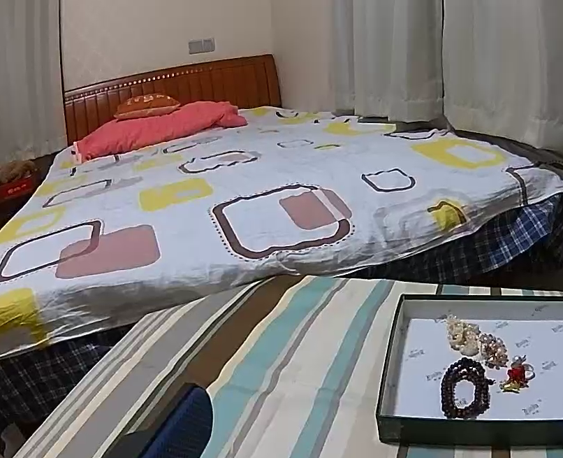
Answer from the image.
1. Does the point at x=544, y=381 fall at a range of less than 60 cm from the camera?
yes
2. The point at x=471, y=415 nearer to the lens than the point at x=506, y=29?
yes
3. Depth order question: does the point at x=453, y=117 come after the point at x=212, y=233 going away from the camera?
yes
4. quick q: the point at x=272, y=398 under 100 cm from the cam?
yes
5. What's the distance to the point at x=105, y=239 from the camera position? (in cm) Round it.
78 cm
6. how far away is the point at x=212, y=233 from the point at x=272, y=398
(in cm) Round it.
42 cm
